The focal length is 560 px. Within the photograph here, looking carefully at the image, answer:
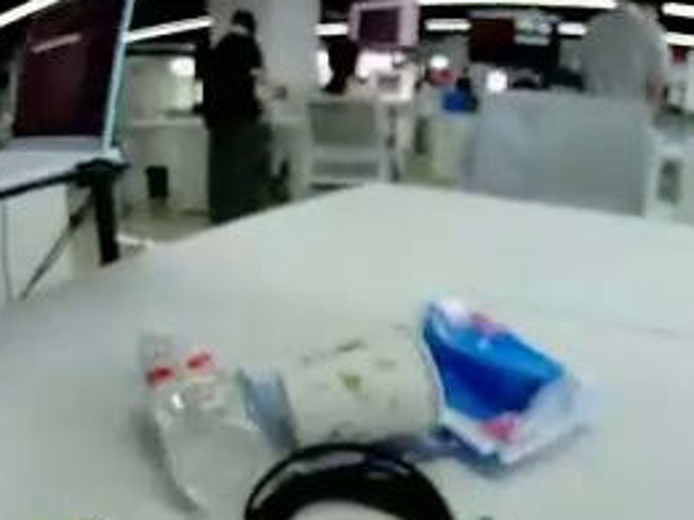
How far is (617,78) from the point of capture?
7.744 feet

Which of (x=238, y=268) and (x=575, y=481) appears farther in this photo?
(x=238, y=268)

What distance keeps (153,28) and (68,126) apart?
5.42m

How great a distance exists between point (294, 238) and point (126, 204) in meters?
4.38

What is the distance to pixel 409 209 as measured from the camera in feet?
3.38

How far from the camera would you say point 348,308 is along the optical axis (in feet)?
1.88

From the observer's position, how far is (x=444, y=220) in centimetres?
95.6

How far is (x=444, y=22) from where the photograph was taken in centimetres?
539.5

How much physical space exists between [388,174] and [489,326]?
264.3cm

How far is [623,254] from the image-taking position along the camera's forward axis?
758mm

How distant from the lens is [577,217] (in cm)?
99.4

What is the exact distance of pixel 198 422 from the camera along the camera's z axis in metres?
0.30

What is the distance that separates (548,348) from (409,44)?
126.74 inches

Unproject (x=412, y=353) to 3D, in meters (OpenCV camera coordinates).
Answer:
(0.037, 0.053, 0.315)

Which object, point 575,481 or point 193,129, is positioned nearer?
point 575,481

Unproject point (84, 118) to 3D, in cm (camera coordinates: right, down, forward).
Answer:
(-35.6, -19.3, 69.0)

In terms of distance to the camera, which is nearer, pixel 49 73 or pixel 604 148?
pixel 49 73

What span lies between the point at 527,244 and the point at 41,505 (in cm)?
71.5

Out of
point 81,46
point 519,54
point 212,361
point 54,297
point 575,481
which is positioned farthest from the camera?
point 519,54

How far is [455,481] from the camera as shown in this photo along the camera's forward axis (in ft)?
1.02

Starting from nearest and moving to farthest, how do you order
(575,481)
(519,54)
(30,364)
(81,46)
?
(575,481), (30,364), (81,46), (519,54)

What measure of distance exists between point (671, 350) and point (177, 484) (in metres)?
0.43

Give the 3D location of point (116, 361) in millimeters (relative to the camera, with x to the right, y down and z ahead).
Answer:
(-201, 85, 457)
